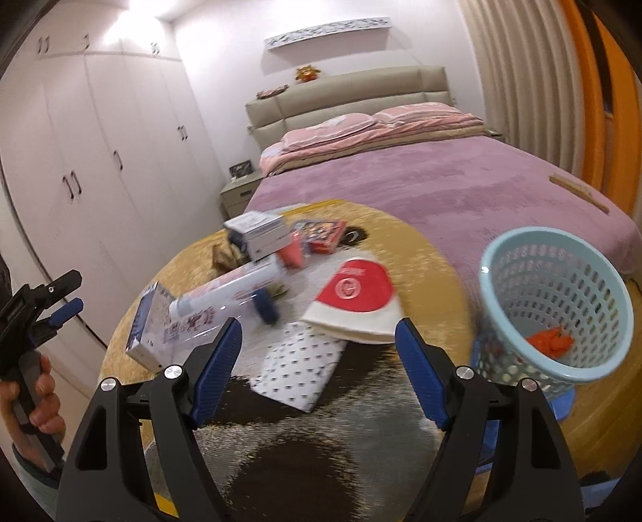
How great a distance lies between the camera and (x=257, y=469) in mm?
139

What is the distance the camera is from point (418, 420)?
0.479 ft

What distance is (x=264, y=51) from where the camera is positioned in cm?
157.6

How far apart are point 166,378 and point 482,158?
1.380 metres

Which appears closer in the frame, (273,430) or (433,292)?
(273,430)

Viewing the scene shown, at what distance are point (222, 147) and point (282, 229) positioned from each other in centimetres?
230.9

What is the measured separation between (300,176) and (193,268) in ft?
3.437

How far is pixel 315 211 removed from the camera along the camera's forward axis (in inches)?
17.27

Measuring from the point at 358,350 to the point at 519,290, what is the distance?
1.119 feet

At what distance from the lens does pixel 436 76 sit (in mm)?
1585

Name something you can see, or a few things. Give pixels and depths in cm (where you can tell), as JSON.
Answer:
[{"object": "mauve cover", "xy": [441, 181], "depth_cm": 85.7}, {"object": "red printed packet", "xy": [321, 235], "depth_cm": 34.3}, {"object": "red round emblem", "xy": [355, 297], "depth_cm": 21.9}, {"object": "mustard-yellow plush cover", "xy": [421, 257], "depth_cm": 27.6}, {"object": "pale blue perforated basket", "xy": [562, 289]}, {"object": "orange scrap", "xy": [548, 341]}]

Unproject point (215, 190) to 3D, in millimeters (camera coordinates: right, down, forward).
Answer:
(-965, -643, 2053)

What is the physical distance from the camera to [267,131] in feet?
6.177

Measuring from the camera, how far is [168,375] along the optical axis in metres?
0.065

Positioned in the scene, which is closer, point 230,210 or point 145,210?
point 145,210

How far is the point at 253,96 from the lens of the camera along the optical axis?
1841mm

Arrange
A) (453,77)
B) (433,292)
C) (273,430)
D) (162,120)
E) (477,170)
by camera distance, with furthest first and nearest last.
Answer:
(453,77) > (162,120) > (477,170) > (433,292) > (273,430)

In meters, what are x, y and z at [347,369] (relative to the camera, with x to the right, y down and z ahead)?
(0.023, 0.093, 0.199)
